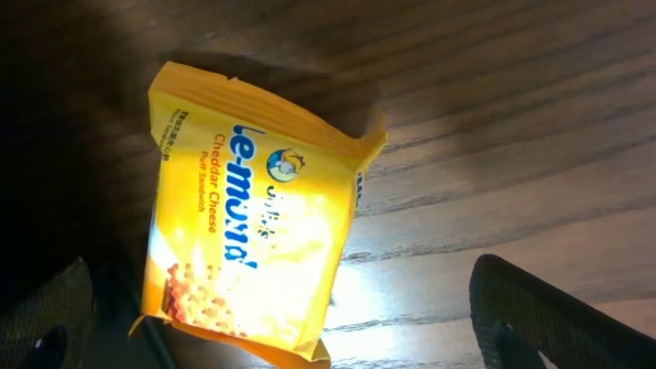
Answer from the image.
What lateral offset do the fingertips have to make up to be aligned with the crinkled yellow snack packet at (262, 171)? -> left 0.3 centimetres
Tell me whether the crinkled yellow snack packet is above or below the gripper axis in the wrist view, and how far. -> up 2.3 centimetres
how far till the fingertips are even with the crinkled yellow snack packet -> around 1.4 centimetres
